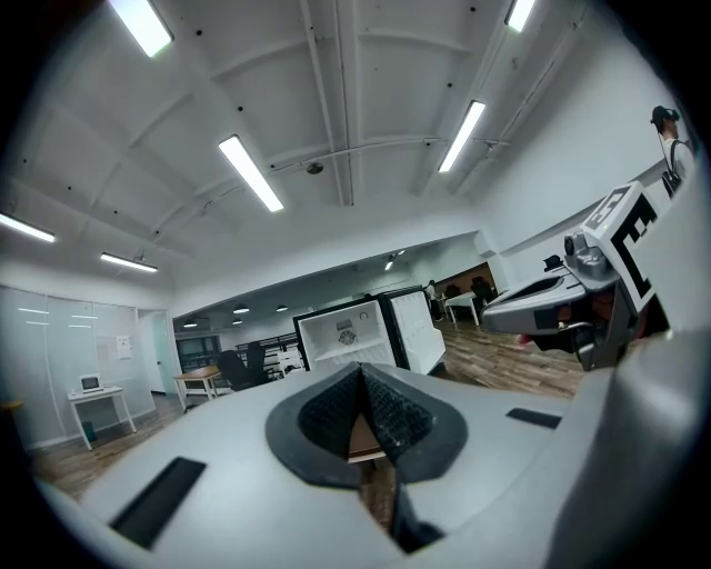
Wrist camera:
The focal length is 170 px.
Depth reading at the spot at 326,230? No need to be exact. Reply in plain English.
Answer: The distance between the lens and the spot at 326,230 is 11ft.
Range to the fridge at pixel 346,336? No need to be exact. Reply in plain English.
Answer: The fridge at pixel 346,336 appears at a camera distance of 3ft.
Based on this photo, what's the distance between the fridge at pixel 346,336 and the spot at 427,138? No need to be exact. Reply in plain English.
Answer: The segment joining the fridge at pixel 346,336 and the spot at 427,138 has a length of 8ft.
